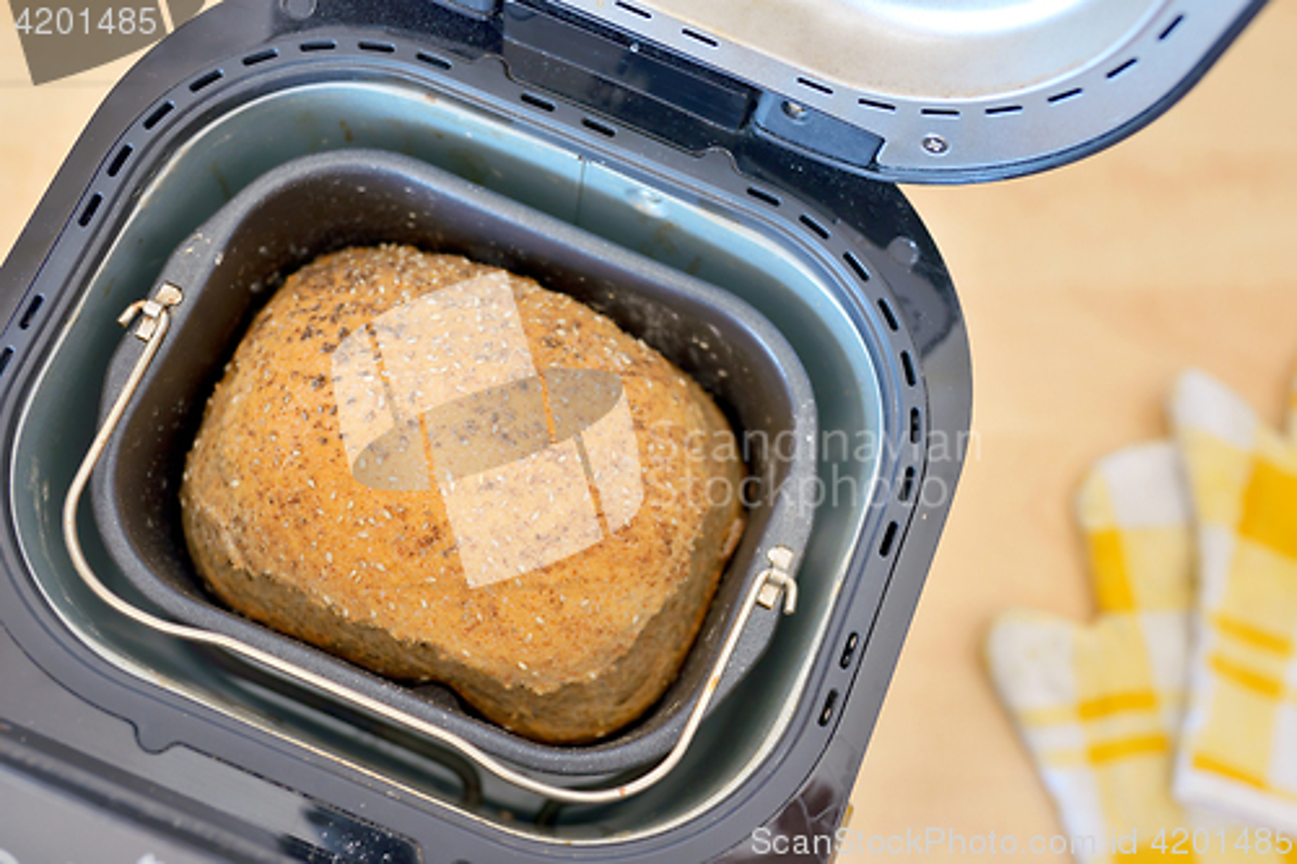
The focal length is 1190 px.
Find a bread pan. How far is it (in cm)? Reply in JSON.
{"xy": [499, 240], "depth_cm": 32.4}
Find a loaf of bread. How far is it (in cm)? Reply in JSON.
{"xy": [463, 491], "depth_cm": 30.2}
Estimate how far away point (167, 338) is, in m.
0.303
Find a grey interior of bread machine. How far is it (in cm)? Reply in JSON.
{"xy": [543, 190], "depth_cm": 32.6}
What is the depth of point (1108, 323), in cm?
44.0
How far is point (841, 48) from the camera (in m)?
0.279
